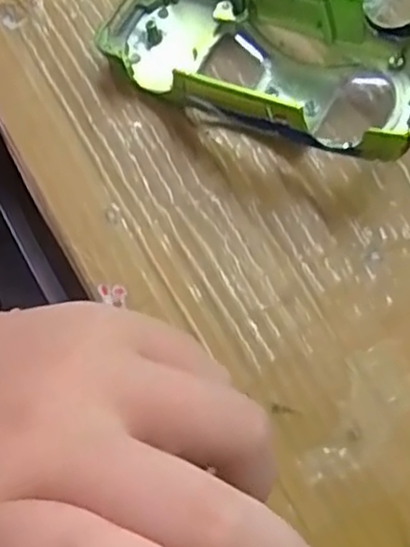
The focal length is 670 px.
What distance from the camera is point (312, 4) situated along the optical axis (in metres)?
0.276

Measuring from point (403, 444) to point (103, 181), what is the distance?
15.2 centimetres

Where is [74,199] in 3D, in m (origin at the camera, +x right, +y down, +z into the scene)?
(-0.053, -0.029, 0.273)

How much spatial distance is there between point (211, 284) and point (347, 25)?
11.5 cm

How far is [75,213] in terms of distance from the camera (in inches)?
10.71

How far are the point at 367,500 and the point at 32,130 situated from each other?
0.641 ft

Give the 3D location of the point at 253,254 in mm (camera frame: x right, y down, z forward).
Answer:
(19, -6, 267)

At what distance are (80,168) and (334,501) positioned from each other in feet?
0.529

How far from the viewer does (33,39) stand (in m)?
0.294

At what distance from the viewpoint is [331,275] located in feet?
0.874

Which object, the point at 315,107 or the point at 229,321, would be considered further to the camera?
the point at 315,107

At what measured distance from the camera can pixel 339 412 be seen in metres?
0.247

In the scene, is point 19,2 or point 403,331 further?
point 19,2

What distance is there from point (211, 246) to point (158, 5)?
4.35 inches

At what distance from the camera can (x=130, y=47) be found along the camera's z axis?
0.292 meters

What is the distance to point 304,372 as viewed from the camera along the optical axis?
0.251 meters

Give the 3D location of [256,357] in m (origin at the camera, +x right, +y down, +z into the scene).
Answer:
(0.019, 0.032, 0.251)

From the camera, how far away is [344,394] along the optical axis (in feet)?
0.820

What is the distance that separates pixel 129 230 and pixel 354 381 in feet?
0.341

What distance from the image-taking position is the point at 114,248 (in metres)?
0.269
